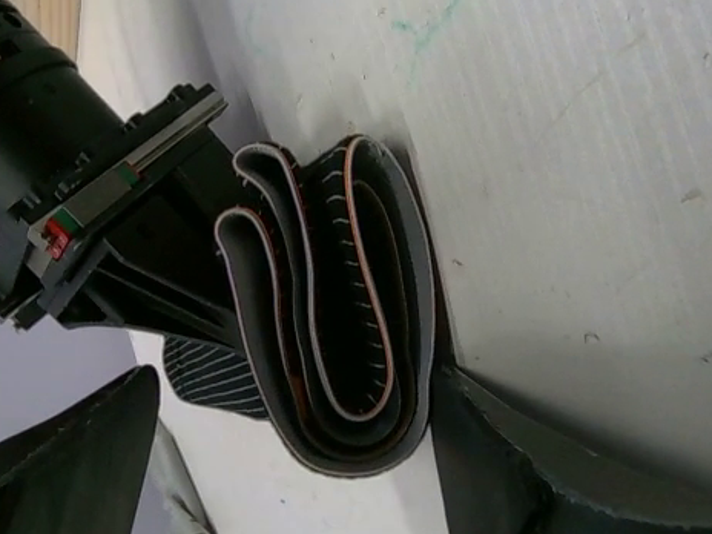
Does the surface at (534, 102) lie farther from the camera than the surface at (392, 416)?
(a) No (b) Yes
a

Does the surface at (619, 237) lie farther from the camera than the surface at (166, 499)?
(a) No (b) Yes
a

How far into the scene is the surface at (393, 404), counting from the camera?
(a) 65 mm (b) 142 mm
b

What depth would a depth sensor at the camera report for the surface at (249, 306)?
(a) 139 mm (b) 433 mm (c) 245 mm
a

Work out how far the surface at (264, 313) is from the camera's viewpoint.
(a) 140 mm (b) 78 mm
a

